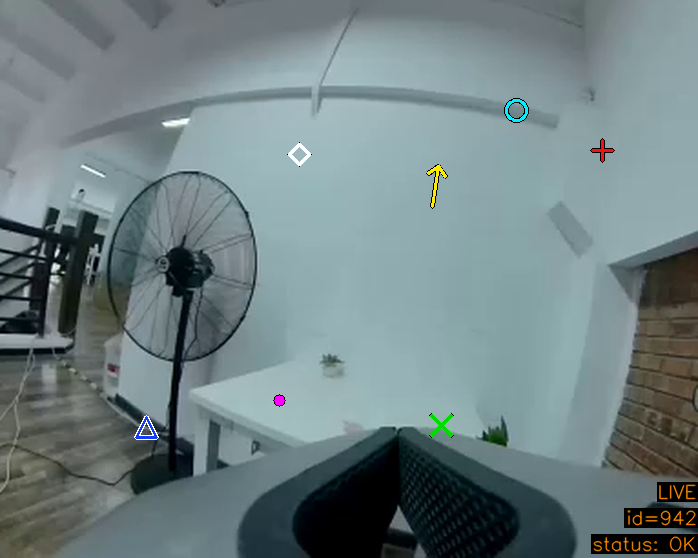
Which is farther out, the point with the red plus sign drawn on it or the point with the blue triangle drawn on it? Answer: the point with the blue triangle drawn on it
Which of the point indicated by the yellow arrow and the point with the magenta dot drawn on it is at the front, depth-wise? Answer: the point with the magenta dot drawn on it
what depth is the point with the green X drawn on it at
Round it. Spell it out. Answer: seventy-two centimetres
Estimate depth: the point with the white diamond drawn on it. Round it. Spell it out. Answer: one hundred thirty-two centimetres
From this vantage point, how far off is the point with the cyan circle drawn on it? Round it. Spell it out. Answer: one hundred one centimetres
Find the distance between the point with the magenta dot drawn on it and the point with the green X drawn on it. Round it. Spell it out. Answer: forty-eight centimetres
